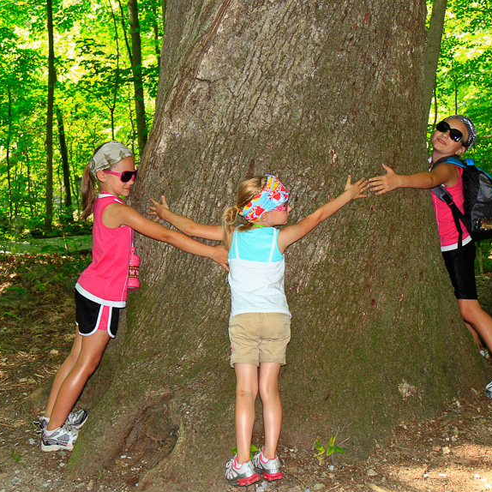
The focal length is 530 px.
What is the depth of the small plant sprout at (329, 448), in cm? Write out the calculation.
Edges: (314, 448), (343, 448)
Physical size ~ 16.6 cm
Size in the image = 343 - 314 = 29 px
Depth = focal length * physical size / size in the image = 530 * 16.6 / 29 = 303.4 cm
